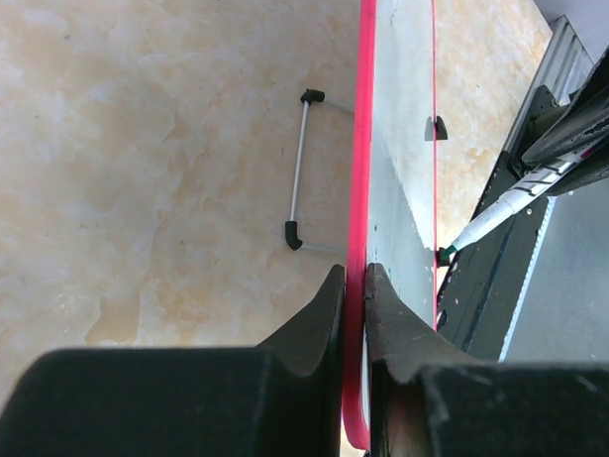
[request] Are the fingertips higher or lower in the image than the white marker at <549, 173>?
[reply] lower
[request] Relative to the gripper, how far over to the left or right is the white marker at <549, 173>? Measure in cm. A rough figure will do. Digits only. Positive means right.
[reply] +8
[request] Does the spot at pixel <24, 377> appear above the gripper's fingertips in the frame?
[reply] nope
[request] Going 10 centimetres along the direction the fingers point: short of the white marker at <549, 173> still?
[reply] nope
